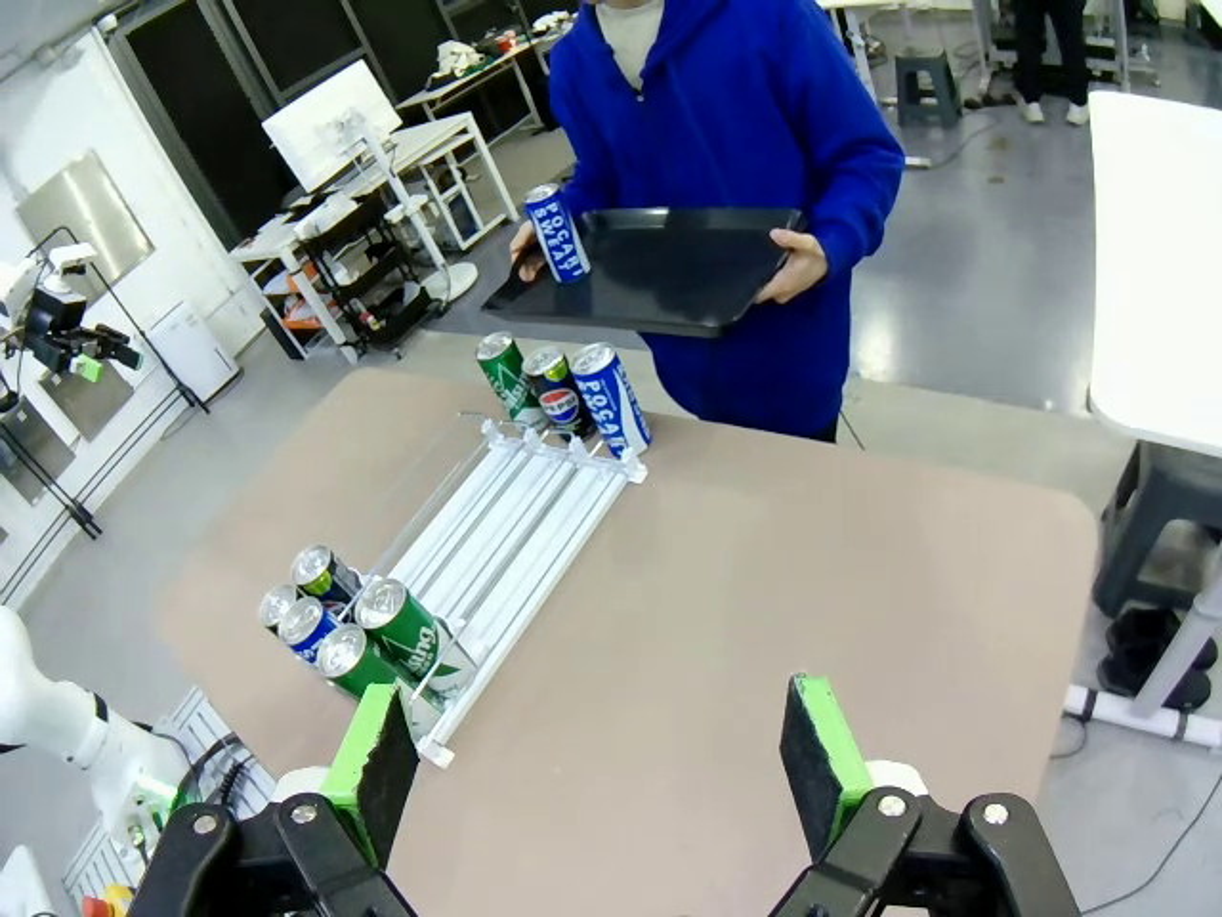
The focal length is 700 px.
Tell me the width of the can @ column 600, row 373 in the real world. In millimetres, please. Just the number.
49
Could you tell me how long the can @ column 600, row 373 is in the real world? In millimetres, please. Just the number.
123
